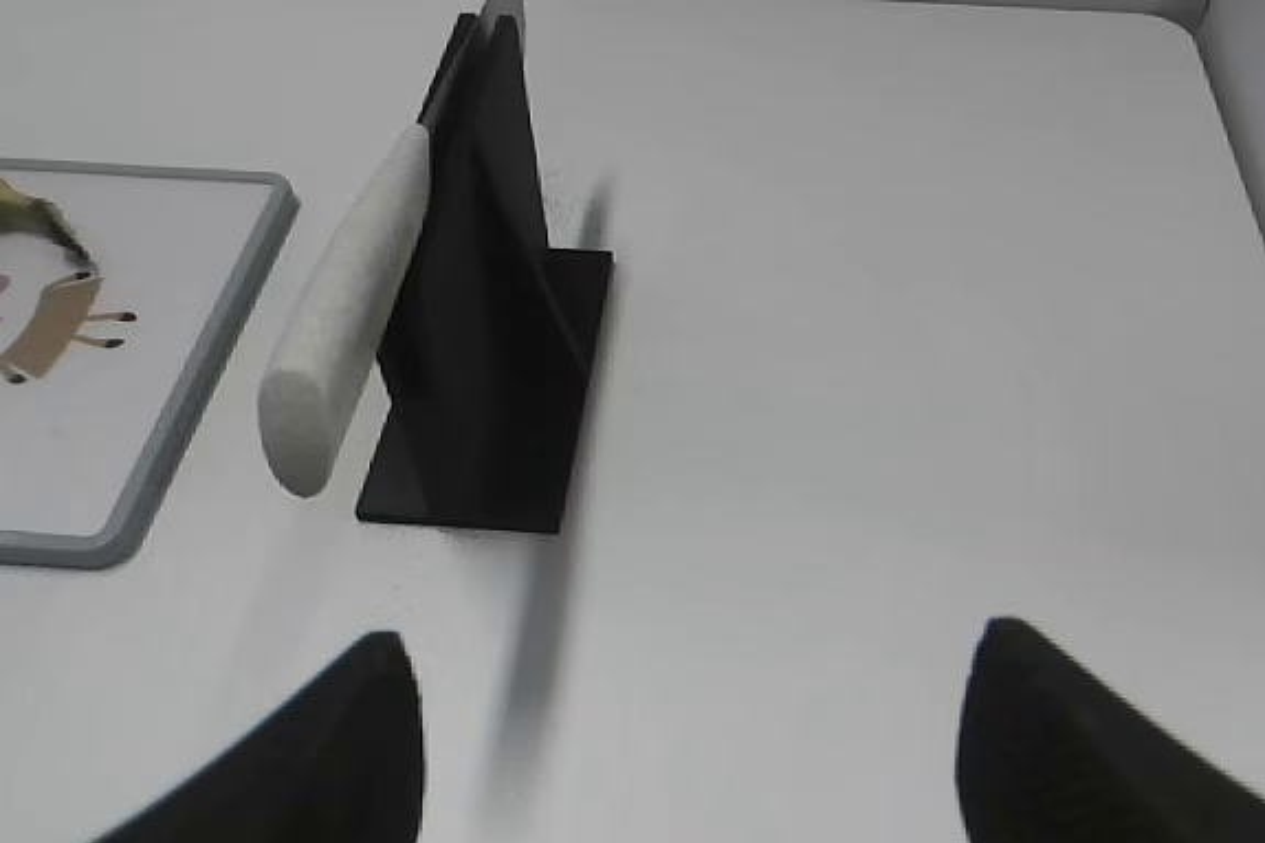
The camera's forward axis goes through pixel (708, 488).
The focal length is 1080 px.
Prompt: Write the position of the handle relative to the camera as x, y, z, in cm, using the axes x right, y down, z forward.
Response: (-9.4, -5.6, 28.5)

